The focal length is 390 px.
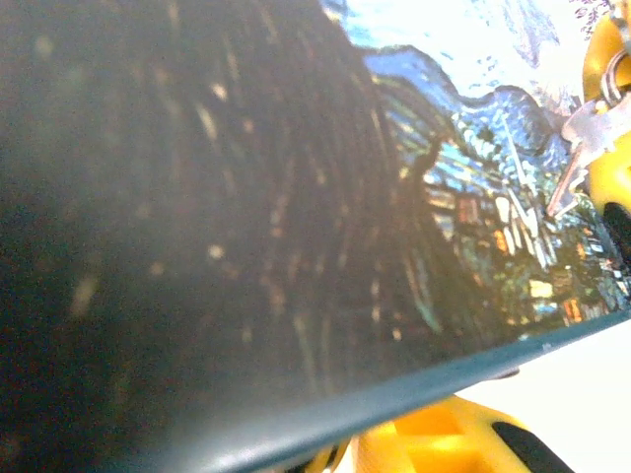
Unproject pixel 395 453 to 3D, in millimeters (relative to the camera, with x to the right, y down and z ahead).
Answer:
(13, 31, 56)

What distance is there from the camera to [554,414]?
0.22 m

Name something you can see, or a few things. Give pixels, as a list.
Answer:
- key (584,133)

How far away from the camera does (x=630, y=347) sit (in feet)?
1.18

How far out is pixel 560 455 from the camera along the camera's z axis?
208 mm

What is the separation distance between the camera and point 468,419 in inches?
2.57

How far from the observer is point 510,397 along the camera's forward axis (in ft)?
0.62

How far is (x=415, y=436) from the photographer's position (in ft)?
0.20

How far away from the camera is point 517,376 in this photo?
20.0 centimetres

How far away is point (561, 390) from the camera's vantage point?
0.760 feet
